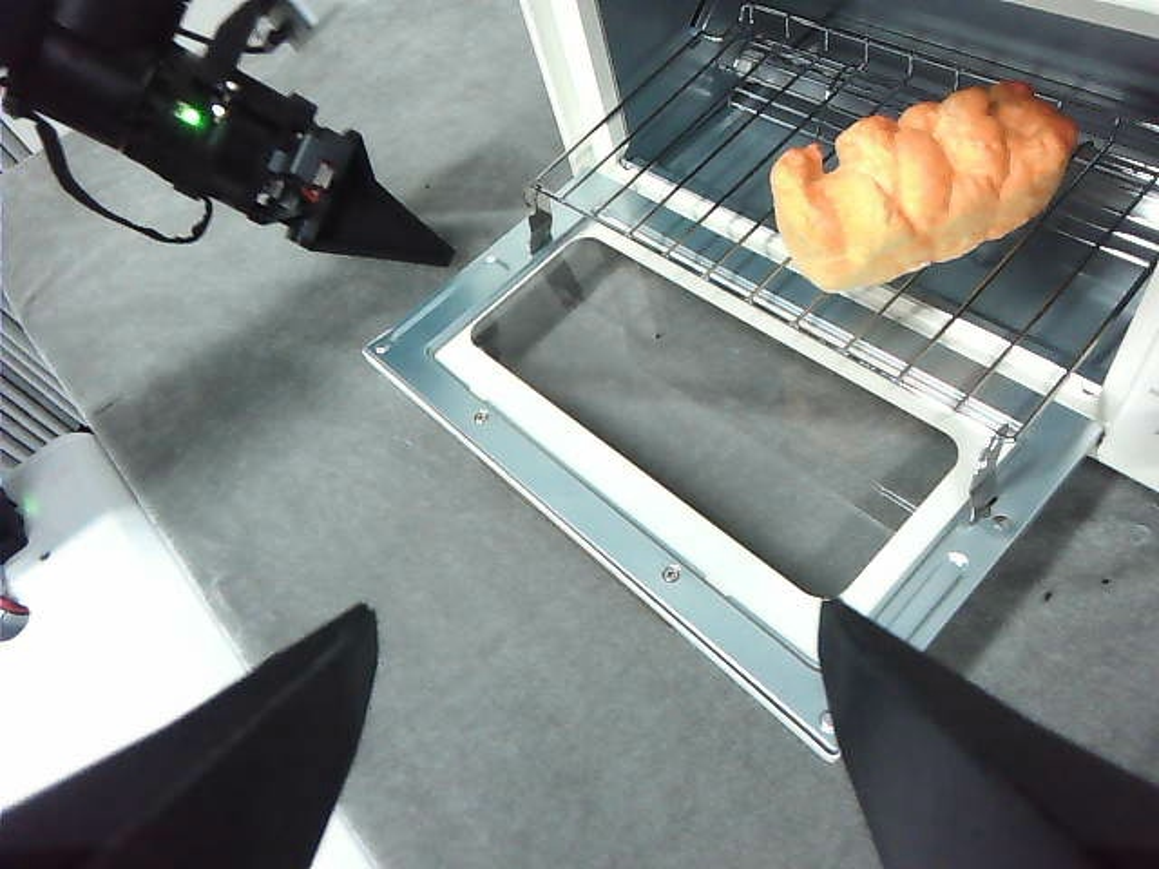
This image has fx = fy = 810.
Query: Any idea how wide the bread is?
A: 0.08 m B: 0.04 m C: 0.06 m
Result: C: 0.06 m
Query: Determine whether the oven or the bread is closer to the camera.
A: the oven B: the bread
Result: B: the bread
